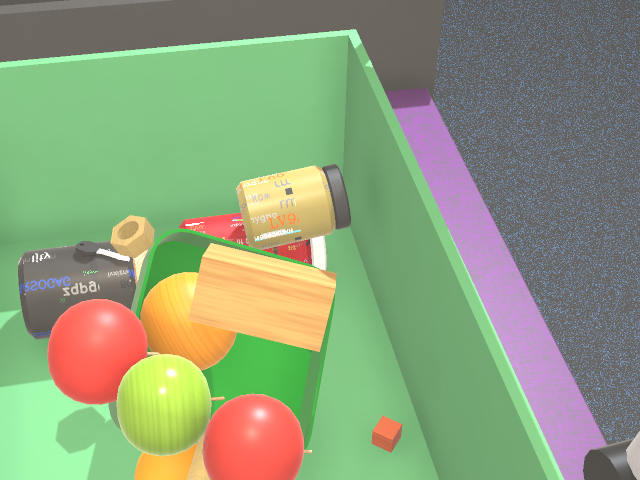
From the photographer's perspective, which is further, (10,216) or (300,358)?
(10,216)

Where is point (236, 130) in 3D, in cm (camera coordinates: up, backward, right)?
(11.4, -102.3, -8.7)

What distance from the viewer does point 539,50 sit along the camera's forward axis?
2630 millimetres

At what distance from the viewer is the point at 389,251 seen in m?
0.920

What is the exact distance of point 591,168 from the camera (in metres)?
2.249

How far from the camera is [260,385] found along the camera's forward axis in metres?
0.865

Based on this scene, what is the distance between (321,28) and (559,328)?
91.0 centimetres

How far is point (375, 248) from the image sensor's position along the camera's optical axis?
97.7cm

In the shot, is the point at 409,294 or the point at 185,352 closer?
the point at 185,352

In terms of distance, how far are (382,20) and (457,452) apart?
62.9 centimetres

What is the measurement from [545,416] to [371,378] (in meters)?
0.164

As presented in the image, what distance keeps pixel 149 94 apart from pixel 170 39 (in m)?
0.233

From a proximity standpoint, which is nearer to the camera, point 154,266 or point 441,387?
point 441,387

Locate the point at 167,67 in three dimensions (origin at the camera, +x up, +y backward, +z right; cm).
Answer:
(16.8, -95.7, -14.8)

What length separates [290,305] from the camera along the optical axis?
727 mm

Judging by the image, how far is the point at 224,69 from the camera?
0.972 meters

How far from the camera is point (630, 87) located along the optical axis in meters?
2.503

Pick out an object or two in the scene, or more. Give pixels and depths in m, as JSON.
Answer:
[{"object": "nut", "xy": [132, 236], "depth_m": 0.843}]
